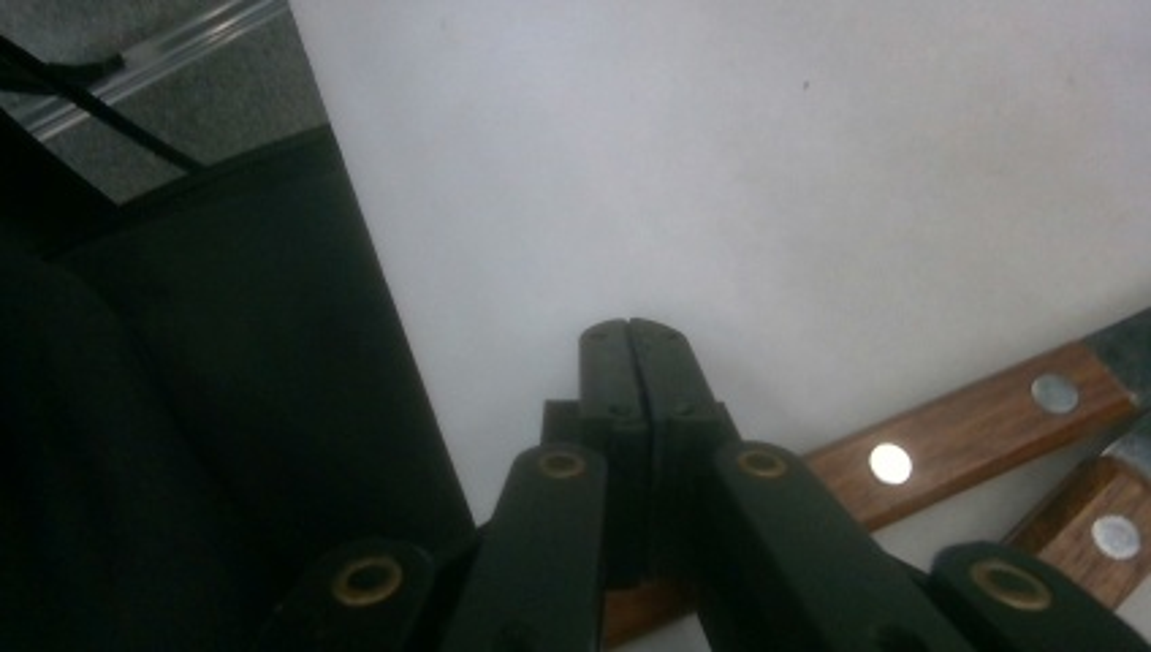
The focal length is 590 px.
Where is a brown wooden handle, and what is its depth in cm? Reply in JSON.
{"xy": [984, 427], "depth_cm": 9.1}
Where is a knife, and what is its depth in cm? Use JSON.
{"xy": [1068, 395], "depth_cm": 9.0}
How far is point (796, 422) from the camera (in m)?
0.108
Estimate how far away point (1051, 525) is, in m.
0.087
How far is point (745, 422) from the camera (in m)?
0.109
